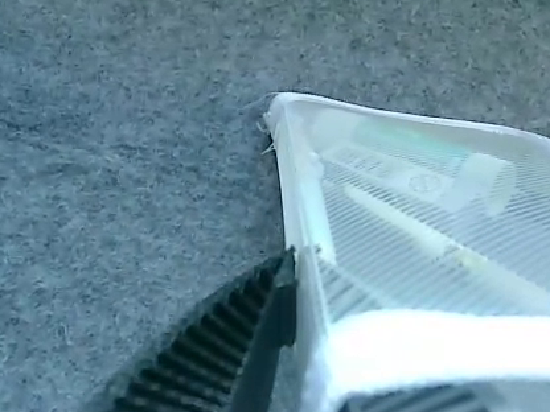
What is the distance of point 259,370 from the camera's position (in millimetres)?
108

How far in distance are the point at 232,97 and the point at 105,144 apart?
0.061 meters

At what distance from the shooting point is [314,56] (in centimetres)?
28.9

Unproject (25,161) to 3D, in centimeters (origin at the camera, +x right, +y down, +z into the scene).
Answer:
(-10.8, -2.0, 26.9)

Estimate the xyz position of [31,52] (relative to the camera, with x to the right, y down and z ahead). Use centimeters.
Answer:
(-11.2, -7.1, 28.2)

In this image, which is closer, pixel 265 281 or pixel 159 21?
pixel 265 281

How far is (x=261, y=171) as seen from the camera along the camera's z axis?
0.274 metres

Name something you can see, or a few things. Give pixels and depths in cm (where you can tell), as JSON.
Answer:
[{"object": "short white tube", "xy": [423, 172], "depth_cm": 25.7}, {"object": "thin pen", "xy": [443, 247]}]

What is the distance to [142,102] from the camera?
27.9cm

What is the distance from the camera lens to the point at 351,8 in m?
0.297

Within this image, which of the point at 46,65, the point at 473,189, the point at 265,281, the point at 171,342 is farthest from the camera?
the point at 46,65

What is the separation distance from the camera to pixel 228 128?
0.911 feet

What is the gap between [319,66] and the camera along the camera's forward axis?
0.288m

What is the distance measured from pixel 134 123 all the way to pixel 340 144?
0.094 meters

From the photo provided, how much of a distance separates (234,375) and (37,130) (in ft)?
0.692

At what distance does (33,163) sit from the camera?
0.884 feet

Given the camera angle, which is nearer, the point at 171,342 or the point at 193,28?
the point at 171,342

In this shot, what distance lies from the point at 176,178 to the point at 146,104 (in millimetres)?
38
